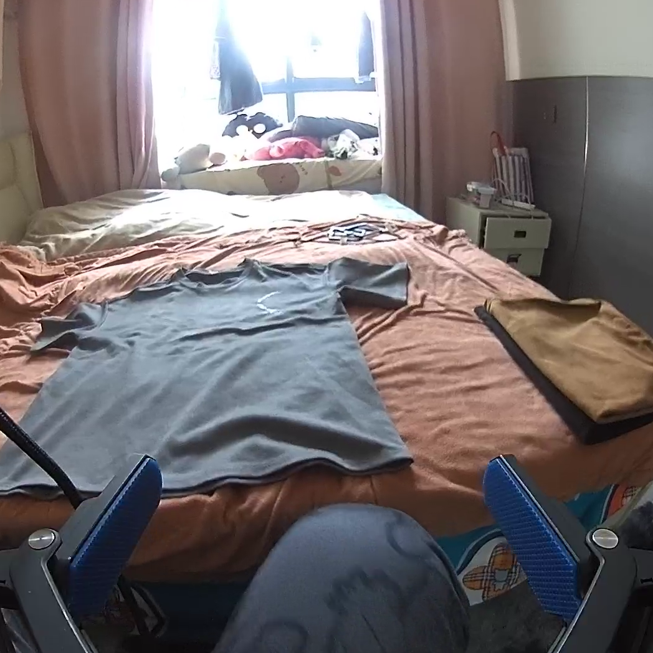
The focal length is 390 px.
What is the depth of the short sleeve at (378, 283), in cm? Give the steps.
Physical size ~ 16.4 cm
Endpoints: (330, 279), (407, 286)
Size in the image = sqrt((407 - 330)**2 + (286 - 279)**2) = 77 px
Depth = focal length * physical size / size in the image = 390 * 16.4 / 77 = 83.1 cm
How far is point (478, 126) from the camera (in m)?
1.671
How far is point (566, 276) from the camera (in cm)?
157.3
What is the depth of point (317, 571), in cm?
22.7
